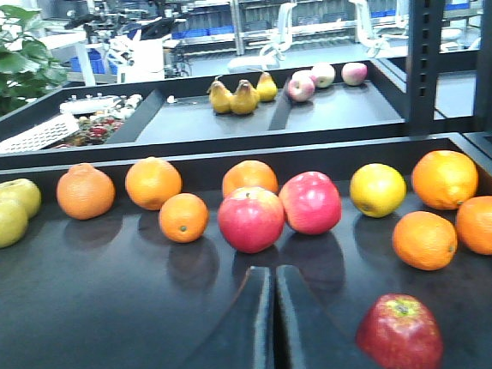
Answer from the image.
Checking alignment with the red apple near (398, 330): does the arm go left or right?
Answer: right
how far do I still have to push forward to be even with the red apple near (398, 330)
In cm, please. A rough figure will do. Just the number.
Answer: 19
